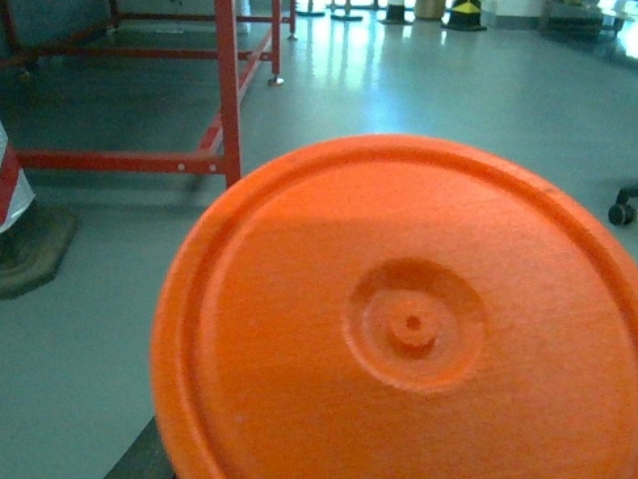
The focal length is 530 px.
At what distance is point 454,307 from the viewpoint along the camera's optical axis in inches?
2.80

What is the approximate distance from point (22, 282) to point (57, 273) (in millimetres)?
79

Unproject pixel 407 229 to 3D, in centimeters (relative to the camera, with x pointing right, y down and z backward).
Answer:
(1.2, -0.1, -7.0)

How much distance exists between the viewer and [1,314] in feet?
3.265

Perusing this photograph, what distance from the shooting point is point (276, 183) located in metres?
0.069

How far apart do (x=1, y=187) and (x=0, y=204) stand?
40 millimetres

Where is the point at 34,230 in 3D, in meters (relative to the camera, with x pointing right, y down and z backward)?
(-0.637, -0.021, -1.166)

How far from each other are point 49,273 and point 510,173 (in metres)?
1.182

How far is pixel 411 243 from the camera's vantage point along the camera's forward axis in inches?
2.77

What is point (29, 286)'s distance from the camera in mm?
1060

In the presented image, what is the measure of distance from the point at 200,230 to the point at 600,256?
51 millimetres

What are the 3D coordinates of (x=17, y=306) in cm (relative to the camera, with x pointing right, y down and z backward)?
(-59.2, 13.2, -101.8)

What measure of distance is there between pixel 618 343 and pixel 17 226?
49.09 inches

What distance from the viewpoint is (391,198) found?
70 mm

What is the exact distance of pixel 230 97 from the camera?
48.95 inches

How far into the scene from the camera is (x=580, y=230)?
6.7 cm

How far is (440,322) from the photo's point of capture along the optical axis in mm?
70
